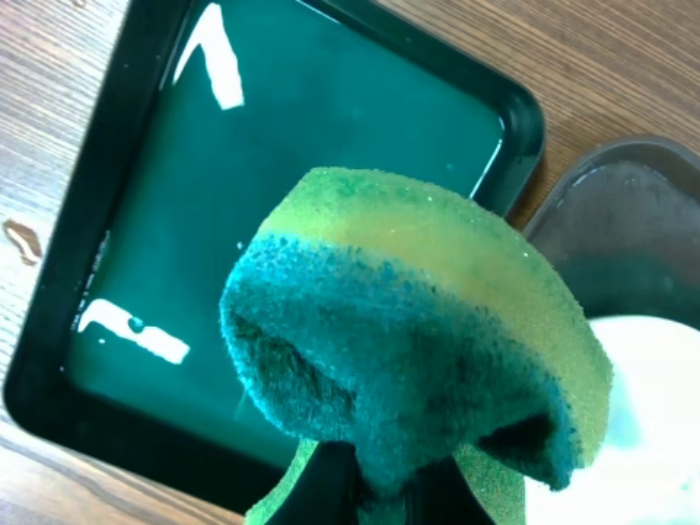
Can you see whether pixel (200,44) or pixel (172,493) is farther from the camera?
My answer is pixel (172,493).
Measure pixel (200,44) to pixel (636,166), straight line.
~23.8 cm
Report the depth value at pixel (636,166).
Roughly 24.6 cm from the viewpoint.
Which is further off, pixel (375,37) or pixel (321,328)?
pixel (375,37)
What is the distance between the camera and pixel (586,391)?
Pixel (586,391) sits about 7.6 cm away.
From where this photo was taken, how far away is pixel (305,489)?
Maybe 6.3 cm.
